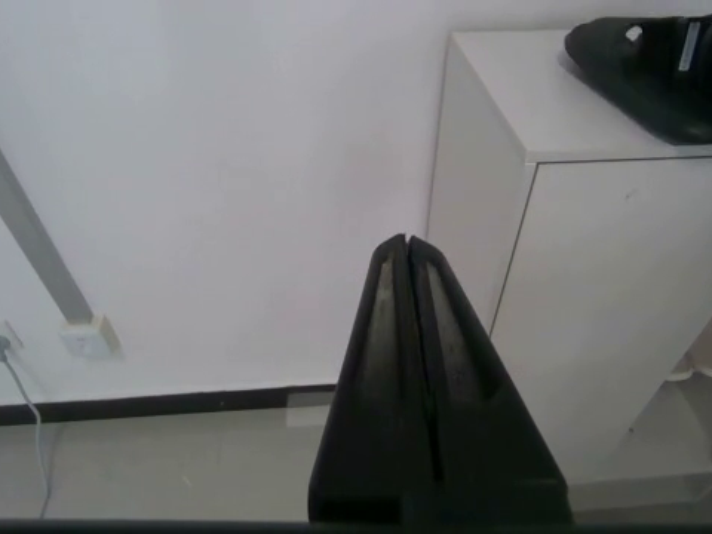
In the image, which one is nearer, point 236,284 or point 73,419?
point 236,284

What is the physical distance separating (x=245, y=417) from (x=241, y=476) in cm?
13.2

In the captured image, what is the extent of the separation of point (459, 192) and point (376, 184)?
19.1 cm

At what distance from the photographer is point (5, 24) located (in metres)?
0.572

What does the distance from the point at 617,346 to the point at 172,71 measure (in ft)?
2.072

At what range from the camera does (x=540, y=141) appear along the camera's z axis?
0.382 meters

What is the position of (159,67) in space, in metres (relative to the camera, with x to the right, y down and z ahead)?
(-0.244, -0.248, 0.611)

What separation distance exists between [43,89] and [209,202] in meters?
0.246

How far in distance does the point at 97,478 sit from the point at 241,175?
2.482ft

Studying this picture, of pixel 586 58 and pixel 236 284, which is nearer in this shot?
pixel 586 58

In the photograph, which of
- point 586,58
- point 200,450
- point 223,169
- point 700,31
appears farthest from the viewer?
point 200,450

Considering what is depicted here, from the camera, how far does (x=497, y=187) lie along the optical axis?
448 mm

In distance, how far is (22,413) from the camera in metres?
1.081

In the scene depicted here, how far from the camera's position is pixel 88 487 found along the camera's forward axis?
101.6 centimetres

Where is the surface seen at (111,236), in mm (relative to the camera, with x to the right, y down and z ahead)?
(-387, -48, 779)

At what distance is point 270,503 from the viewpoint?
38.95 inches

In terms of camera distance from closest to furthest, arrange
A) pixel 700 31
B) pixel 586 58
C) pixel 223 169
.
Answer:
pixel 700 31, pixel 586 58, pixel 223 169

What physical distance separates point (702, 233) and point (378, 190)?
0.431 meters

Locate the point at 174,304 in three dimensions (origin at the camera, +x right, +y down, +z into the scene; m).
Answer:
(-0.329, 0.068, 0.887)

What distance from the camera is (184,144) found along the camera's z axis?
68.1cm

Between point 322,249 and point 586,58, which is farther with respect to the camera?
point 322,249

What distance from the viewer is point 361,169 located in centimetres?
72.3

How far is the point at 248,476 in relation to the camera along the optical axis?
1.024 metres
